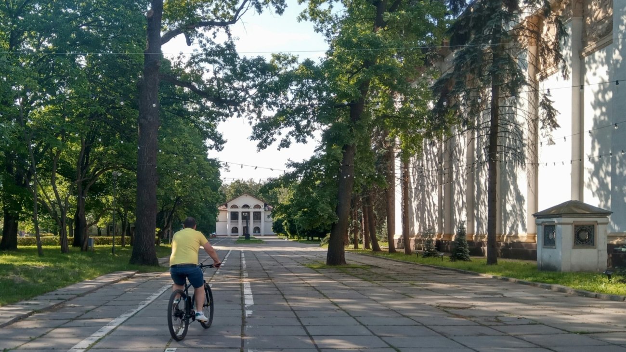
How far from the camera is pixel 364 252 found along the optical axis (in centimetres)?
4906

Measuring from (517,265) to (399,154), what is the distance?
8.96 m

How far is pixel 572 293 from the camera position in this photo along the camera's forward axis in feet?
50.2

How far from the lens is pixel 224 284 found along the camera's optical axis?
699 inches

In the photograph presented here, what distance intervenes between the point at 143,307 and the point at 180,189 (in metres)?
27.5

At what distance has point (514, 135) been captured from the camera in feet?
89.8

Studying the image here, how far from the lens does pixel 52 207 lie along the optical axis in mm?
38312

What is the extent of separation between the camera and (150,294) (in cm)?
1495

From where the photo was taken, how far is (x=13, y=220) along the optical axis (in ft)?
126

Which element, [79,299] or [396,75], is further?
[396,75]

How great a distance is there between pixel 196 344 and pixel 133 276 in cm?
1430

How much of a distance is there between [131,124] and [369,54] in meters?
14.0

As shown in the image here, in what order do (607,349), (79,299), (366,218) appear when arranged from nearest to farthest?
(607,349)
(79,299)
(366,218)

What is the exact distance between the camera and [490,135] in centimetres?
2489

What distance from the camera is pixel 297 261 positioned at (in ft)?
111

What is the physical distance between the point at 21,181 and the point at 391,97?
2316 centimetres

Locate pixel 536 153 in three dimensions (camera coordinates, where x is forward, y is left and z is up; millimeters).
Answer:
(30953, -11314, 1147)

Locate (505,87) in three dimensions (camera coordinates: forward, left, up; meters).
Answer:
(23.67, -7.46, 3.43)

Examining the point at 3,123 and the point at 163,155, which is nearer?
the point at 3,123

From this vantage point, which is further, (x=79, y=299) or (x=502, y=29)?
(x=502, y=29)

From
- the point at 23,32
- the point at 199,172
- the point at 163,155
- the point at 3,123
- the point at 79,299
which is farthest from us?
the point at 199,172

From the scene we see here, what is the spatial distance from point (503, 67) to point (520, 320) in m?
14.6

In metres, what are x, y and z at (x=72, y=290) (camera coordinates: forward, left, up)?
(15.80, 6.23, -2.95)
